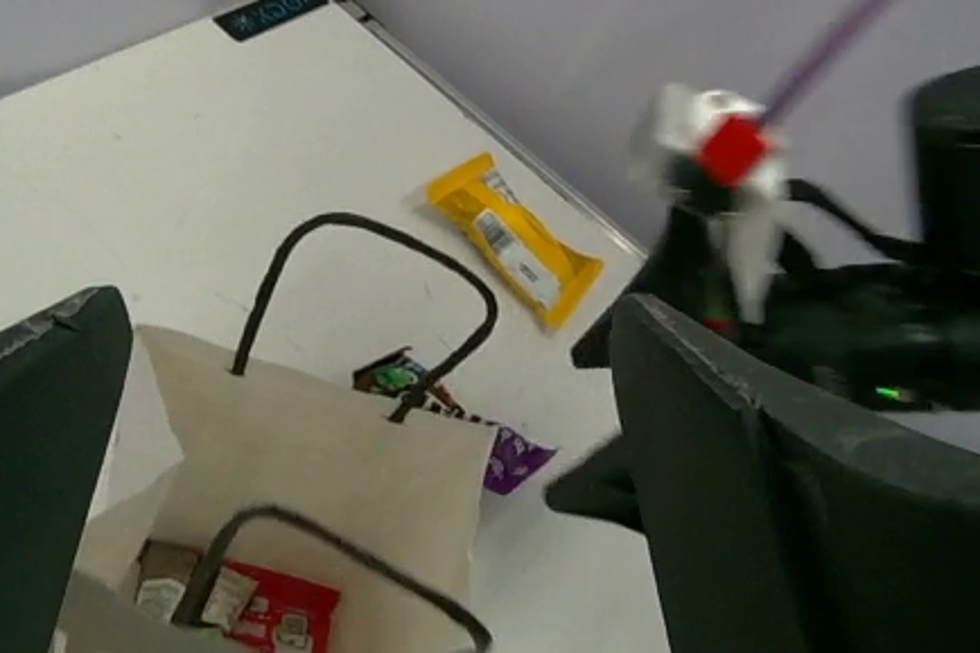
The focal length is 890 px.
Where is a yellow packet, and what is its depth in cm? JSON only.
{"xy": [540, 270], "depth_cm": 62.3}
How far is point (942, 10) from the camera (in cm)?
54.3
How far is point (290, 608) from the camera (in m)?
0.410
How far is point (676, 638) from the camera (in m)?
0.117
